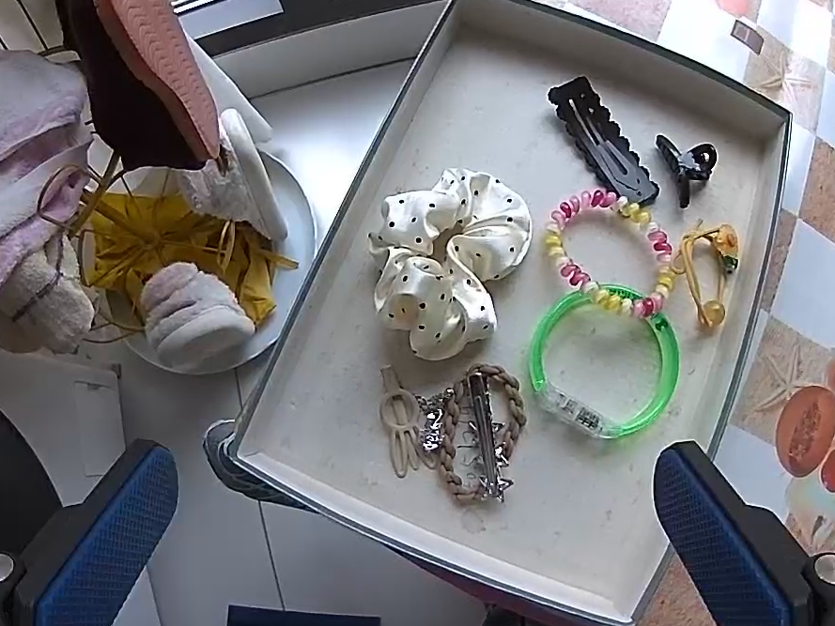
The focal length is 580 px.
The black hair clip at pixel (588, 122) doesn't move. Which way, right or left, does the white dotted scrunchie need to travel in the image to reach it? right
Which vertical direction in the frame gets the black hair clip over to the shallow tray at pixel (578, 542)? down
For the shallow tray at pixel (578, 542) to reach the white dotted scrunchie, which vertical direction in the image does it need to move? up
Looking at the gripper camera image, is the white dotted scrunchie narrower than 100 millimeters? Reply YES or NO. YES
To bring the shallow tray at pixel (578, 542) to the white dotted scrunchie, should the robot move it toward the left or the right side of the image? left
